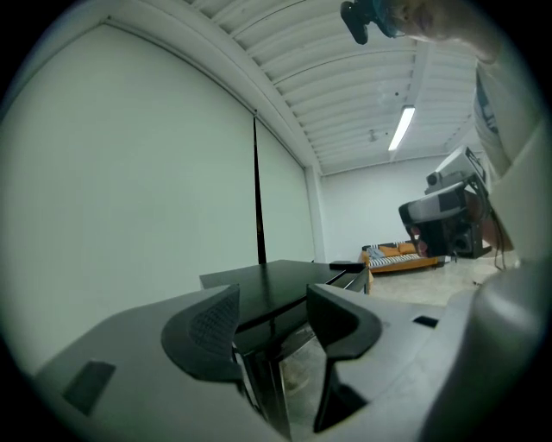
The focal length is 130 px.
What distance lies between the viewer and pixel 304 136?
2143 mm

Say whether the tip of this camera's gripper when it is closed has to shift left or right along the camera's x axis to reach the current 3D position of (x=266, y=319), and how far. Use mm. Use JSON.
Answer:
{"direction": "left", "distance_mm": 21}

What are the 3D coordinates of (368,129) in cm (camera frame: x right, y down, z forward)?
(179.8, -178.1, 187.7)

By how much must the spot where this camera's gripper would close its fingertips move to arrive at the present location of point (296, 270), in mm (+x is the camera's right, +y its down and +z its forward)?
(57, 100, 276)

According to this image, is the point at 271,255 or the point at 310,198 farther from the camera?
the point at 310,198

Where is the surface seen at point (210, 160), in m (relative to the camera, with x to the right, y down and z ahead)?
(-0.428, -0.407, 0.768)

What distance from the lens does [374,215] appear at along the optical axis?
9.700 feet

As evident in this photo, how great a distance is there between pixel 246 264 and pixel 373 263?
2812 mm

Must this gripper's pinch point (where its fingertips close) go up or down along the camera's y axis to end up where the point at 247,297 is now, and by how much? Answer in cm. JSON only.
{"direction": "down", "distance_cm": 9.2}

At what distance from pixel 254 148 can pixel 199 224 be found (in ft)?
3.167

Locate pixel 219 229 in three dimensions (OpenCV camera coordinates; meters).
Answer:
(-0.353, 0.050, 0.784)

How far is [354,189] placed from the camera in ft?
10.531

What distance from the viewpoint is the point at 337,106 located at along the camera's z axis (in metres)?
1.474

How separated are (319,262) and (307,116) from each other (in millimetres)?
2703

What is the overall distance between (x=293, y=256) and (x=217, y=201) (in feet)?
3.946

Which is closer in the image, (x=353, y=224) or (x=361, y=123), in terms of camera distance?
(x=361, y=123)

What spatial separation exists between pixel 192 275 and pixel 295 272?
549 mm

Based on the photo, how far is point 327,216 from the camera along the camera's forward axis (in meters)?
3.492

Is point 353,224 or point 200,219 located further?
point 353,224

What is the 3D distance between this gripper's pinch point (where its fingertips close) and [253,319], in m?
0.098

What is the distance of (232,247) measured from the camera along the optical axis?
857 millimetres

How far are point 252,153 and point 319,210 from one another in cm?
190.8

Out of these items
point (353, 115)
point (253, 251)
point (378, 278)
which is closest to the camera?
point (253, 251)

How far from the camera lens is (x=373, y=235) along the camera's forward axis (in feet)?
9.678

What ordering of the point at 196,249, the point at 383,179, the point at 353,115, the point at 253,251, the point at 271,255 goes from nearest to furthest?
the point at 196,249
the point at 253,251
the point at 271,255
the point at 353,115
the point at 383,179

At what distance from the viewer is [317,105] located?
4.931 feet

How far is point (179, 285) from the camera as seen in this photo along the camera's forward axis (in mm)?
514
